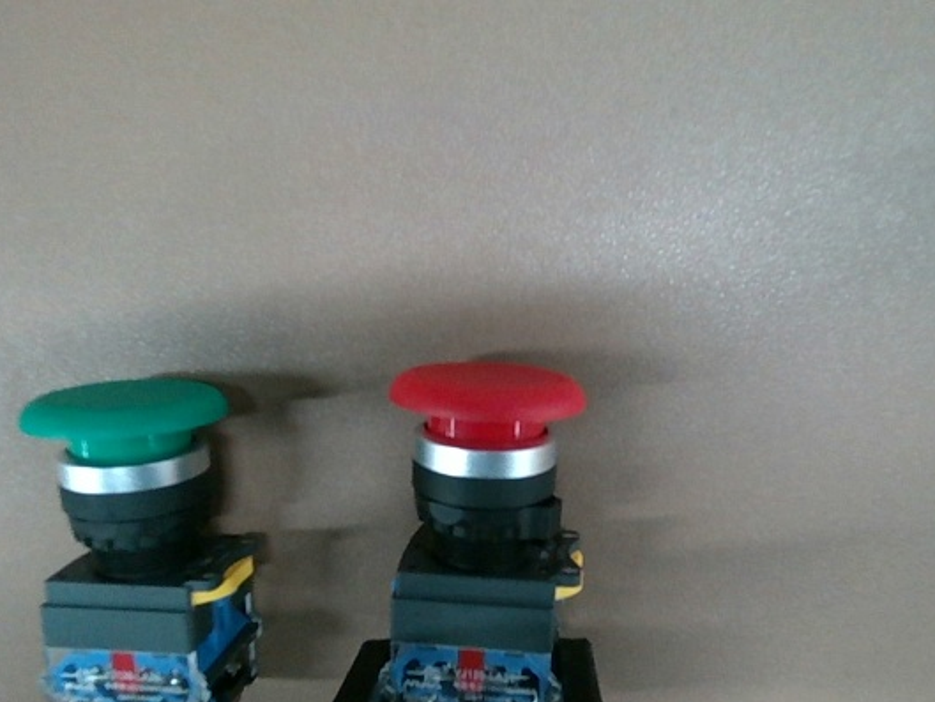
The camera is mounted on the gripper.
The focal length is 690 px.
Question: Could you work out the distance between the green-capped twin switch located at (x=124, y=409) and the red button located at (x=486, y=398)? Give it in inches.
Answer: 3.0in.

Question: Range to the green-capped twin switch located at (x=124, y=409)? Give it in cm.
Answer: 13.9cm.

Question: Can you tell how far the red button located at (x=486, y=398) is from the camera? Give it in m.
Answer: 0.133m.

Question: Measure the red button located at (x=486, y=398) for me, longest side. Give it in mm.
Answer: 38mm.

